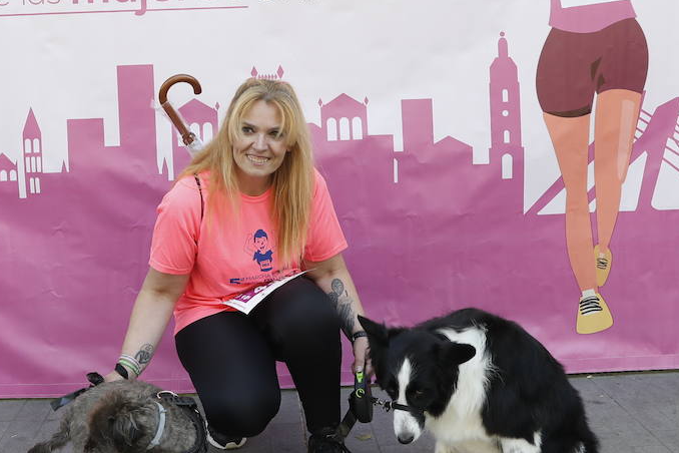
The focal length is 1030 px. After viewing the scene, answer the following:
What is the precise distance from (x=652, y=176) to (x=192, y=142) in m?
2.09

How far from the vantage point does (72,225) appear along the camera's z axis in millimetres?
4545

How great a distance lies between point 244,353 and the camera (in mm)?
3754

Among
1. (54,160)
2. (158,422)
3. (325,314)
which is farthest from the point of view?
(54,160)

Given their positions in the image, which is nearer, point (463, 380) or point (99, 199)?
point (463, 380)

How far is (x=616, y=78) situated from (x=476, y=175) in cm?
75

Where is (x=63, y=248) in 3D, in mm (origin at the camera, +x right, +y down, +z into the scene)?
(-1238, 97, 4564)

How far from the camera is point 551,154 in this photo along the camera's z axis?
4.70 m

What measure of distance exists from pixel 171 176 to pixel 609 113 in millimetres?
1982

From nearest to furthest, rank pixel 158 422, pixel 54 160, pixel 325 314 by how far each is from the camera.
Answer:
pixel 158 422 < pixel 325 314 < pixel 54 160

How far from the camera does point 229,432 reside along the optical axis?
372 centimetres

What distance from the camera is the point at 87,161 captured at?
449cm

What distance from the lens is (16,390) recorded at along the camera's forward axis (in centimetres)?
466

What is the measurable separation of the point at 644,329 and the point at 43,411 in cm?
277

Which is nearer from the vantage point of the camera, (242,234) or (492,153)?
(242,234)

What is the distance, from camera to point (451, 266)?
15.7 ft

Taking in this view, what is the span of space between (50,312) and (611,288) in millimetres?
2560

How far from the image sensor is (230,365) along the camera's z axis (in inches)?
146

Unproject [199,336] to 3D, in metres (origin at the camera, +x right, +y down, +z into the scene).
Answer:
(-0.51, 0.40, 3.79)

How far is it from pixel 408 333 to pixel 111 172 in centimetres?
176

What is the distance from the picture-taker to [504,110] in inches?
183

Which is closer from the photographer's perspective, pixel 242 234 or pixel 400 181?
pixel 242 234

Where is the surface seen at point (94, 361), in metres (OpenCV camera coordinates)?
(-1.12, 0.61, 4.67)
